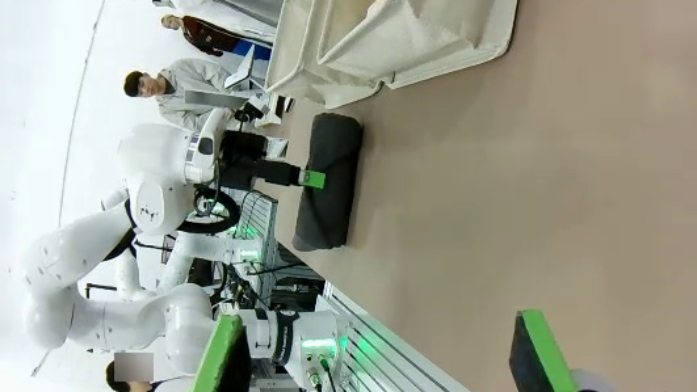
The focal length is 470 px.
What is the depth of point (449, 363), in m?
0.451
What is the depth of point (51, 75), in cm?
385.0
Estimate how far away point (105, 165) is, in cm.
411.8
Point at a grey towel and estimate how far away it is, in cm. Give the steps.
Location: (330, 185)
Edge pixels: (318, 249), (340, 115)
Size in the image = √((340 - 318)² + (249 - 115)²) = 136 px
Real size ≈ 21.0 cm
Distance from the camera = focal length · real size / size in the image = 470 · 21.0 / 136 = 72.6 cm
